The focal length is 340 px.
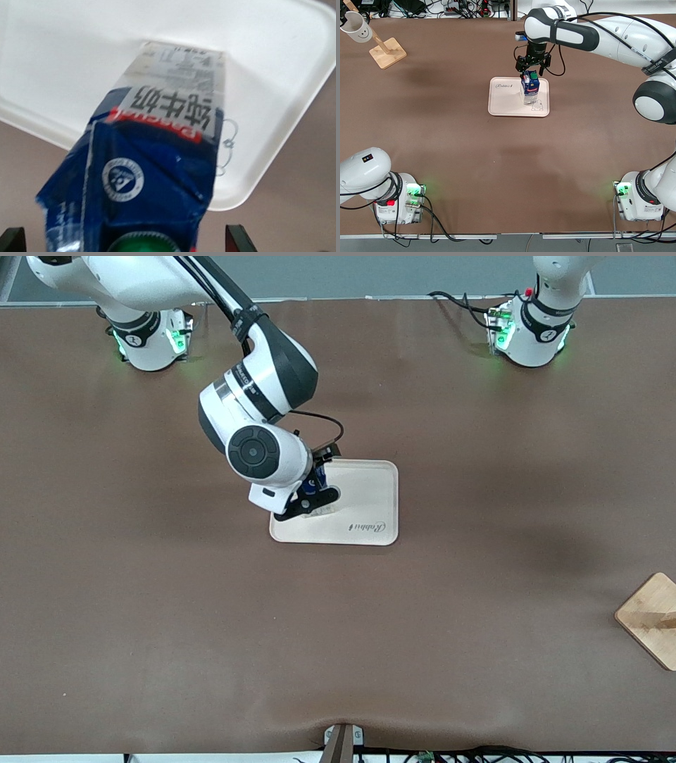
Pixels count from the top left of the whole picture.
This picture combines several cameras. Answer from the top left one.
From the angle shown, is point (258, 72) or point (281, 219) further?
point (281, 219)

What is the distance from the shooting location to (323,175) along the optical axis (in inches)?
13.10

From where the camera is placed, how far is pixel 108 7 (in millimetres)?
286

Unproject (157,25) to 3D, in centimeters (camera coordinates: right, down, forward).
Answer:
(-0.9, -8.6, 28.7)

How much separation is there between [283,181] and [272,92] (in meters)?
0.097

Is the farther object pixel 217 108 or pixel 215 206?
pixel 215 206

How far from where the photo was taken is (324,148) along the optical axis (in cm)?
32.0

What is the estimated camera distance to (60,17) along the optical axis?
297 millimetres

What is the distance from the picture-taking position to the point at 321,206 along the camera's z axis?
349mm

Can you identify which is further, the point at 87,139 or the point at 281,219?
the point at 281,219

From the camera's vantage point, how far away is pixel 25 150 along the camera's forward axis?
1.251 ft

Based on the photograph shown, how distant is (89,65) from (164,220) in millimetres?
217

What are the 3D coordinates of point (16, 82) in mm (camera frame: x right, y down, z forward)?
(-157, -45, 338)

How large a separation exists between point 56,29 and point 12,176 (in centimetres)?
20.0

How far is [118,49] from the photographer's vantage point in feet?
0.993

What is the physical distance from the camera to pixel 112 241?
0.132 meters

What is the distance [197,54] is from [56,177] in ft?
0.581
